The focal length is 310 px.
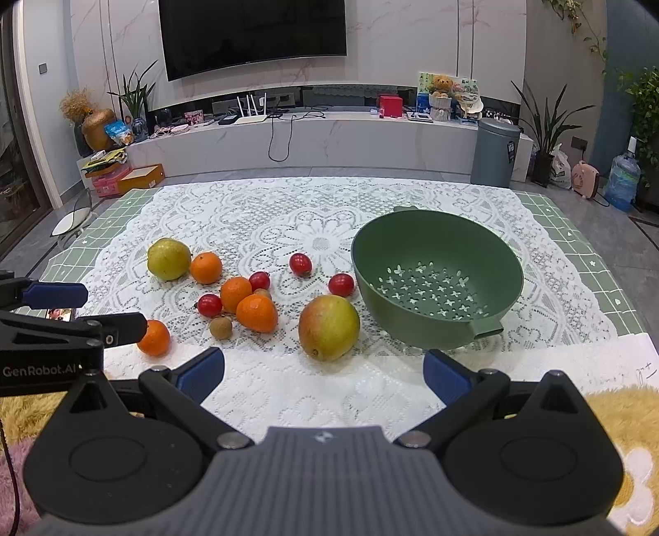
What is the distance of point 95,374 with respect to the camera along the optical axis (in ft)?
0.236

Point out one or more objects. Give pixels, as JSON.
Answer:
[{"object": "white lace cloth", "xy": [288, 392]}]

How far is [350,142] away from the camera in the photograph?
1.696 meters

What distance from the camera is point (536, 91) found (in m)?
1.427

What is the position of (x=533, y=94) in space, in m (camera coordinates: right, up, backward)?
(1.398, 1.230, -1.445)

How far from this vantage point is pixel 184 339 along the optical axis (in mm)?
349

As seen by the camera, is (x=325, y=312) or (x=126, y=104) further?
(x=126, y=104)

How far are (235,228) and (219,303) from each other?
0.685 feet

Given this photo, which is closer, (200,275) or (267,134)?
(200,275)

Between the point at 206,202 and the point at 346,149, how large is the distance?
130.4 cm

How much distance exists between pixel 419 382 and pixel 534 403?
24.6 centimetres

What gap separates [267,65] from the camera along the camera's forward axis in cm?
161.5

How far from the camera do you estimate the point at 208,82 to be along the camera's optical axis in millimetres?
1704

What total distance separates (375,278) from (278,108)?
184.4cm

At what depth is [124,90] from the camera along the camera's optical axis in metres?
1.671

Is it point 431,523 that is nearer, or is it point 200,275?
point 431,523

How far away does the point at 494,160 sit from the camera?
1421 millimetres

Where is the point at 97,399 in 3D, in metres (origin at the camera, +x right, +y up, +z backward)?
(-0.067, -0.036, -0.068)
